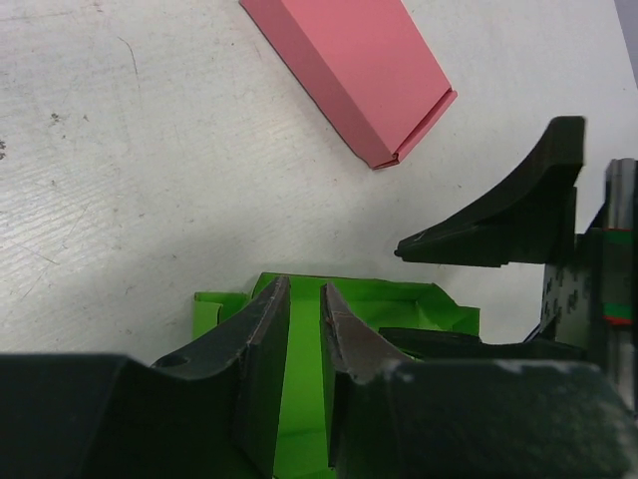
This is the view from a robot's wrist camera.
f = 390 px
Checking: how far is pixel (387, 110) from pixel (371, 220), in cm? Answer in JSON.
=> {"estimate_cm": 6.8}
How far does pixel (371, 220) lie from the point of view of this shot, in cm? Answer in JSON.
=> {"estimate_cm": 25.6}
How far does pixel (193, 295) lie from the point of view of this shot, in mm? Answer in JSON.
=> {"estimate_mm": 195}
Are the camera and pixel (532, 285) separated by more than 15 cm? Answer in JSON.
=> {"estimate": true}
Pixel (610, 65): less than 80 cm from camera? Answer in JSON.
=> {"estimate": true}
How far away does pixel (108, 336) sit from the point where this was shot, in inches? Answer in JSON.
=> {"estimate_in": 6.9}
